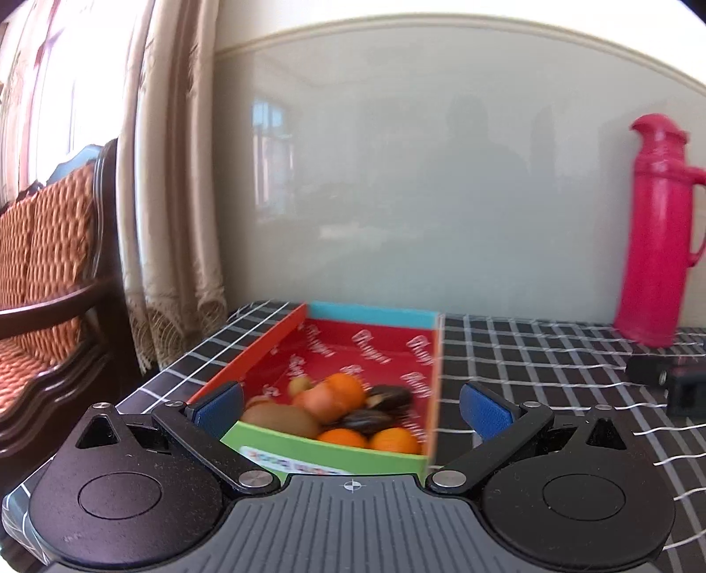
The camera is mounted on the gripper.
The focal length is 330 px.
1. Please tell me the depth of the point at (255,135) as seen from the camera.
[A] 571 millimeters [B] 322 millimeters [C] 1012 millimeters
A
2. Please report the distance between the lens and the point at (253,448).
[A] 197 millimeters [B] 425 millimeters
A
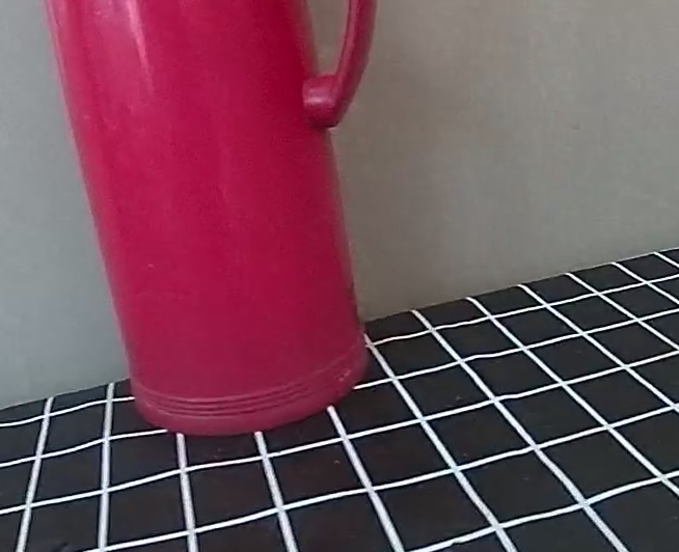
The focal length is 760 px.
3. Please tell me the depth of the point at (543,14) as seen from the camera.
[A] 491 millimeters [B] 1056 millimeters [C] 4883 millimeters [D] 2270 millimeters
A
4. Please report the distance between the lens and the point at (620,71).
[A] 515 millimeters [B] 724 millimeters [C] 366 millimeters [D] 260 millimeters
A
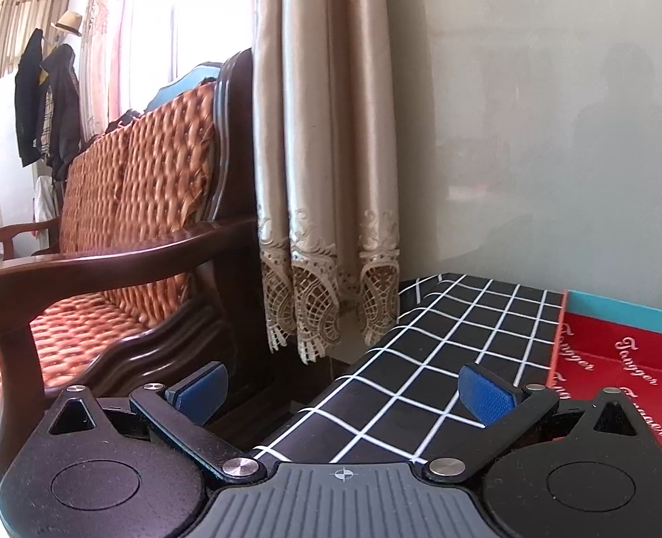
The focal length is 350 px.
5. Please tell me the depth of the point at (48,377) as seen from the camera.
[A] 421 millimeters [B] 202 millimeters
A
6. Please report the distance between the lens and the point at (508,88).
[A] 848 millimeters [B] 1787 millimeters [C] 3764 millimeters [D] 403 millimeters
D
